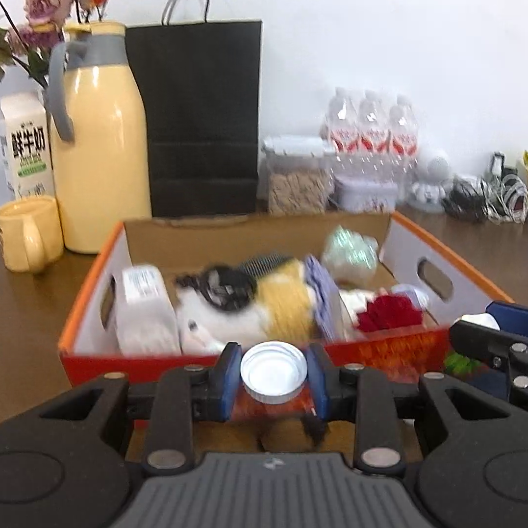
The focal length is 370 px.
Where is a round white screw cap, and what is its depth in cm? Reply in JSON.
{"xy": [274, 372], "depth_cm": 13.3}
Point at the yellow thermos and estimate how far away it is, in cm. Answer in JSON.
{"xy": [101, 140], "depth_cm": 40.8}
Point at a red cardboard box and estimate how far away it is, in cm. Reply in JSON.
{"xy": [395, 351], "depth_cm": 22.6}
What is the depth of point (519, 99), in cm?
67.7
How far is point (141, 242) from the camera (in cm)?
39.1
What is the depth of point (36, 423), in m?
0.061
